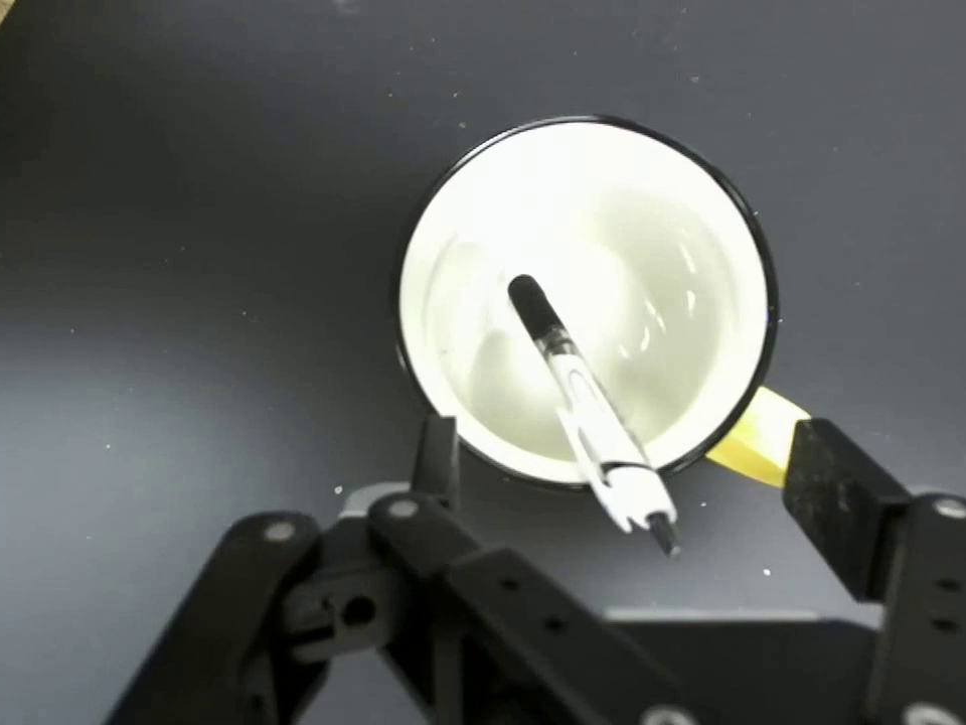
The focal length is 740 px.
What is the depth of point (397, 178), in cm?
28.0
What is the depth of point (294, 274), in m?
0.28
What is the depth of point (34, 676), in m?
0.26
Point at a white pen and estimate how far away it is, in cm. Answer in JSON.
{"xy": [621, 474], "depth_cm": 15.8}
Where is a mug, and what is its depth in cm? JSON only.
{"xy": [581, 202], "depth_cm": 20.3}
